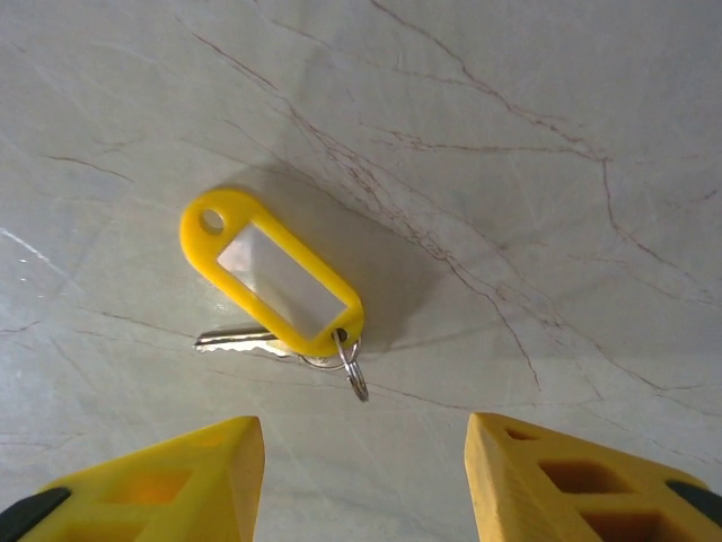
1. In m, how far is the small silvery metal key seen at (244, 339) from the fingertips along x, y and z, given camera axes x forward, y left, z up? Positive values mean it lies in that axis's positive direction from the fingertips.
(0.020, 0.030, 0.018)
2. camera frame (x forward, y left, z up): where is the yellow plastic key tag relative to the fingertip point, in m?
(0.009, 0.029, 0.041)
